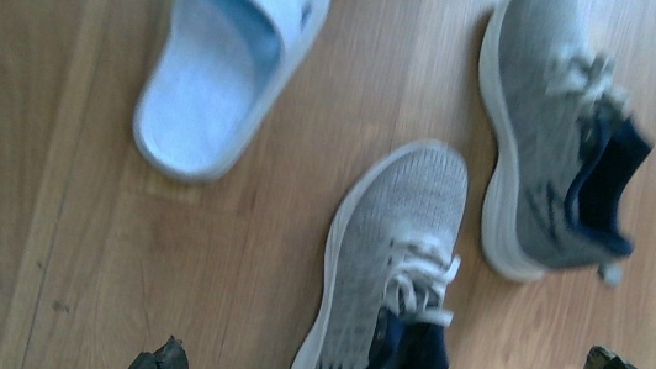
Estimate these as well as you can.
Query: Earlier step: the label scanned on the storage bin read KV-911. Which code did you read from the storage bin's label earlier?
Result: KV-911
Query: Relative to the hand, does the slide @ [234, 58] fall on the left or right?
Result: left
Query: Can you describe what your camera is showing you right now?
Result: I'm looking down at some footwear: two grey sneakers with white laces, white soles and dark blue linings, and a pale blue open slipper that is partly cut off at the top. The sneakers point in different directions, and the image is a little blurry. Small dark tips, probably of my gripper, show at the bottom edge.
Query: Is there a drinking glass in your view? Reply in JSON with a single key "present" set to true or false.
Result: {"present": false}
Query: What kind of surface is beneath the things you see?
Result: It is a brown wood or wood-look floor.
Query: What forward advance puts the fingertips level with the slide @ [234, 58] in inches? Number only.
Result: 11.6
